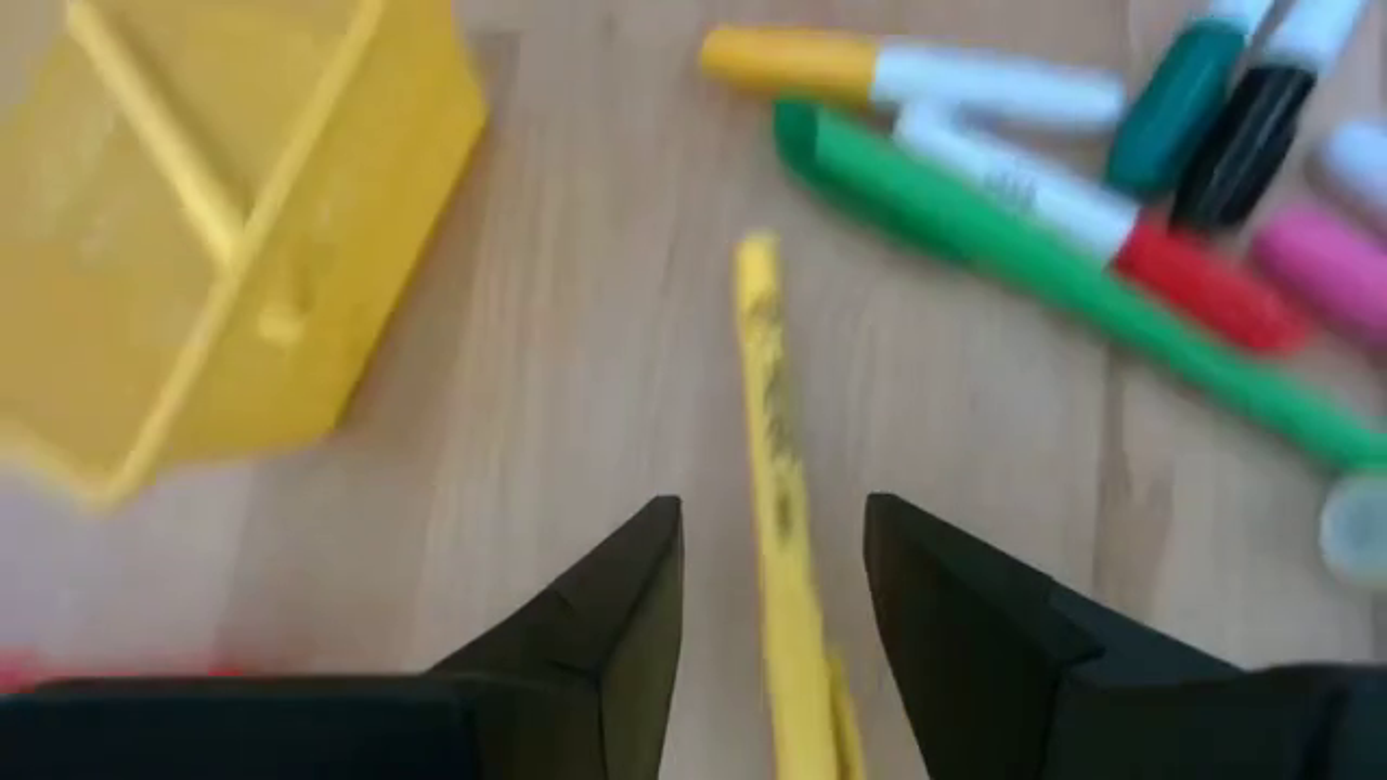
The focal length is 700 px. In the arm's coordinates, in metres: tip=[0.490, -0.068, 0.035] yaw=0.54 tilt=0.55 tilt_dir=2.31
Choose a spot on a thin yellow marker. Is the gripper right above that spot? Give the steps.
Thin yellow marker: at (763, 412)
Where the gripper would land: (769, 522)
Offset right in the picture ≈ -0.001 m
Offset up in the picture ≈ 0.022 m
Picture right, in the arm's axes = (cos(yaw), sin(yaw)) = (cos(0.54), sin(0.54)) = (0.858, 0.514)
Picture up, in the arm's axes = (-sin(yaw), cos(yaw)) = (-0.514, 0.858)
Move = offset right × picture right + offset up × picture up = -0.001 × (0.858, 0.514) + 0.022 × (-0.514, 0.858) = (-0.012, 0.018) m
Target = tip + move = (0.490, -0.068) + (-0.012, 0.018) = (0.478, -0.050) m
Distance to move = √((-0.012)² + 0.018²) = 0.022 m
Lined up (within 0.02 m)? 0.022 ≥ 0.02, so no
